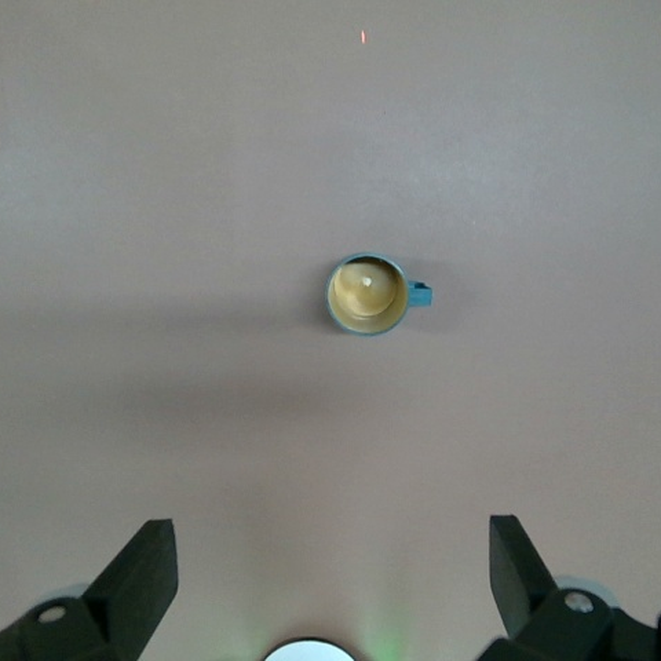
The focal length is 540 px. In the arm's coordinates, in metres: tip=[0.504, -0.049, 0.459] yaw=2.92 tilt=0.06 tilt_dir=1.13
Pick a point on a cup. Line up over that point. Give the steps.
Cup: at (369, 292)
Going straight down, the gripper lands at: (360, 316)
Error right in the picture: about 0.012 m
Error up in the picture: about 0.026 m
Picture right, in the arm's axes = (cos(yaw), sin(yaw)) = (cos(2.92), sin(2.92)) = (-0.976, 0.220)
Picture up, in the arm's axes = (-sin(yaw), cos(yaw)) = (-0.220, -0.976)
Move = error right * picture right + error up * picture up = 0.012 * (-0.976, 0.220) + 0.026 * (-0.220, -0.976) = (-0.017, -0.023) m
New position = tip + move = (0.504, -0.049) + (-0.017, -0.023) = (0.487, -0.072) m
Distance to move = sqrt((-0.017)^2 + (-0.023)^2) = 0.029 m
Lined up to begin with (within 0.02 m)? 0.029 >= 0.02, so no
